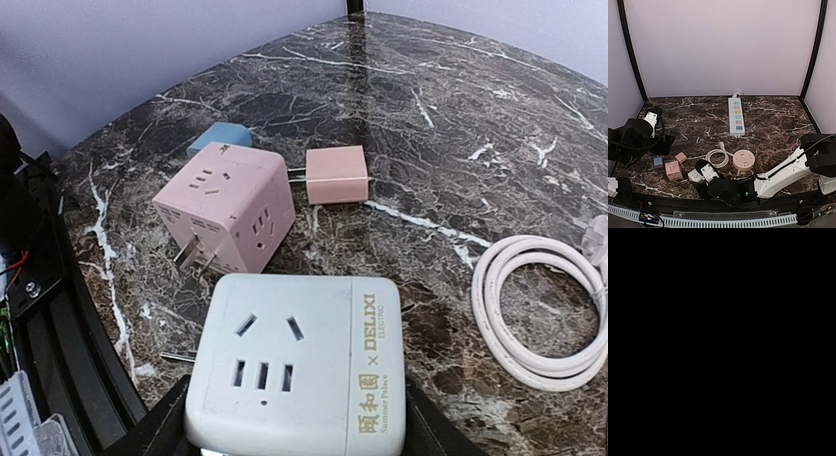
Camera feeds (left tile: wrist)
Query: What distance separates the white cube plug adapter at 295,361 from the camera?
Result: about 8.0 cm
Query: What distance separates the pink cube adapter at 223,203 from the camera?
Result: about 16.3 cm
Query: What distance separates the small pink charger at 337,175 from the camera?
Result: about 21.5 cm
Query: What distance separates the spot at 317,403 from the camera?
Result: about 7.1 cm
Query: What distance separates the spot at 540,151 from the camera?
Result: about 24.5 cm
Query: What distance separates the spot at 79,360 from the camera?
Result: about 17.4 cm
